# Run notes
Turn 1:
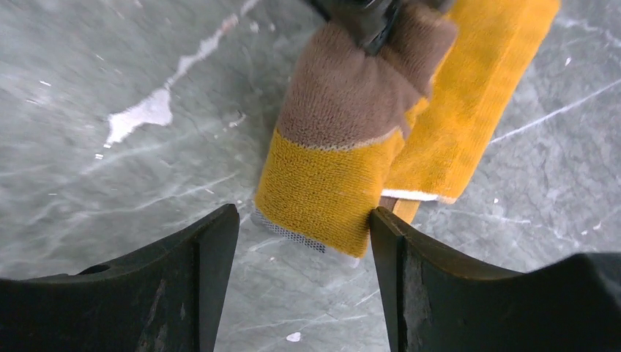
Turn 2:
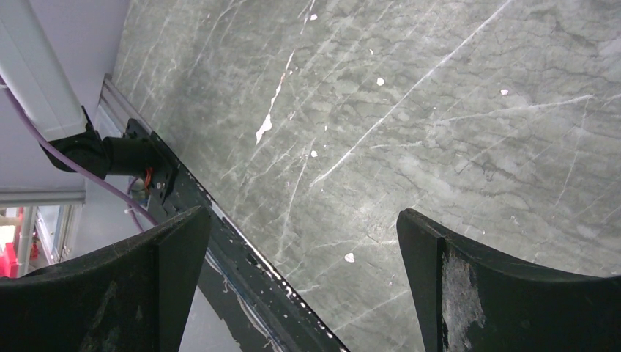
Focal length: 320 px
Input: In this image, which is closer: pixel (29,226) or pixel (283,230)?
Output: Pixel (283,230).
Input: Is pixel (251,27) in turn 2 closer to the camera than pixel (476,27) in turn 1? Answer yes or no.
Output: No.
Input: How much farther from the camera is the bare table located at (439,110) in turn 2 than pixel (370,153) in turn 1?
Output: 96 millimetres.
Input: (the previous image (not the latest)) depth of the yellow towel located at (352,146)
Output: 146 millimetres.
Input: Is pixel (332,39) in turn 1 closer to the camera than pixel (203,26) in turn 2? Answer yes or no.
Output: Yes.
